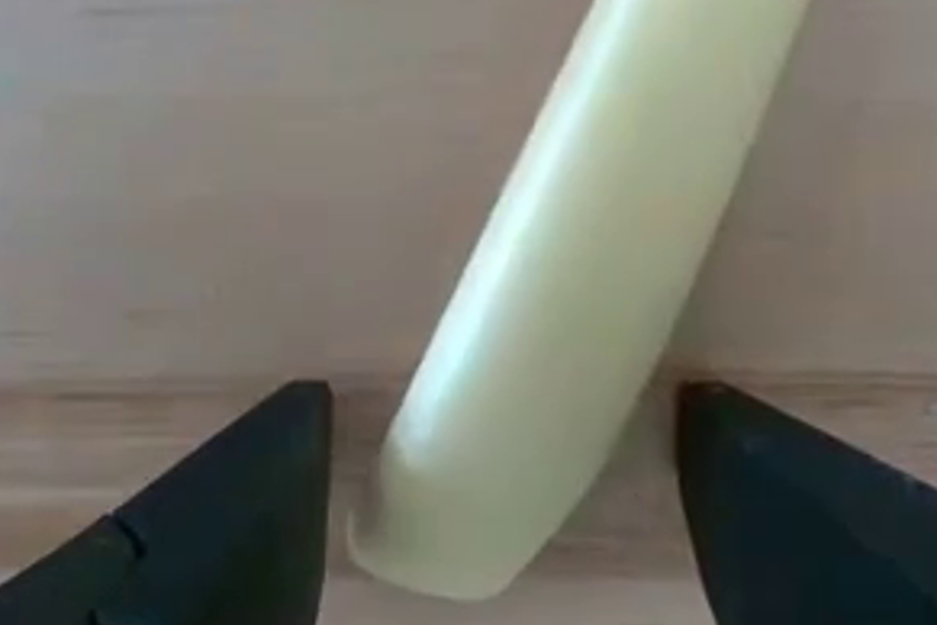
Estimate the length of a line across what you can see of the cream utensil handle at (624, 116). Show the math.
Actual size ≈ 1.8 cm
Edge pixels: (554, 83), (737, 170)
Apparent size = √((737 − 554)² + (170 − 83)²) = 203 px
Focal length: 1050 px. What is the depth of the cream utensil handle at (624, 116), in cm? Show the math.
Depth = focal length × actual size ÷ apparent size = 1050 × 1.8 ÷ 203 = 9.3 cm
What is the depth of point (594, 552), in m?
0.109
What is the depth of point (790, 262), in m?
0.098
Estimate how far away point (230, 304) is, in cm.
10.1
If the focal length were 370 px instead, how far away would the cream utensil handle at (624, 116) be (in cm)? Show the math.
Depth = focal length × actual size ÷ apparent size = 370 × 1.8 ÷ 203 = 3.3 cm
